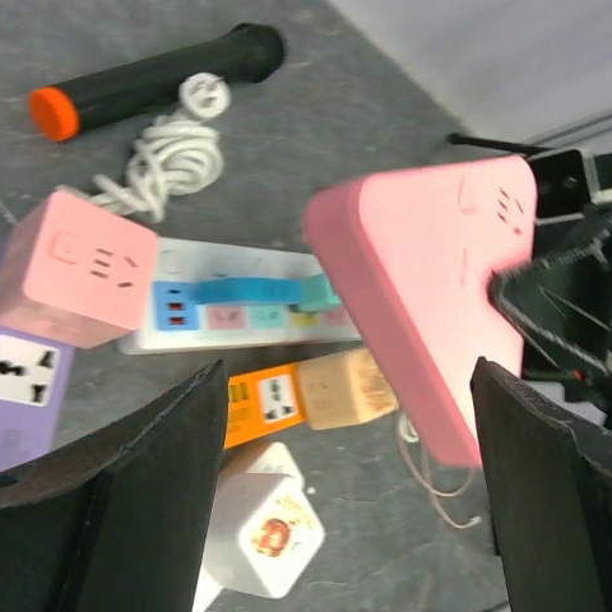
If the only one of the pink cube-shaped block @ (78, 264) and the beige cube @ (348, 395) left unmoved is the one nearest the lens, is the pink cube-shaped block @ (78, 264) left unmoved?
yes
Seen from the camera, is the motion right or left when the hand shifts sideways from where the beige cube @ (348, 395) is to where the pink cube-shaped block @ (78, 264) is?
left
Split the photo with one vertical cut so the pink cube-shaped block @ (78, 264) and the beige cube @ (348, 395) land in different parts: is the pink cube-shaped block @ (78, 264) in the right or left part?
left
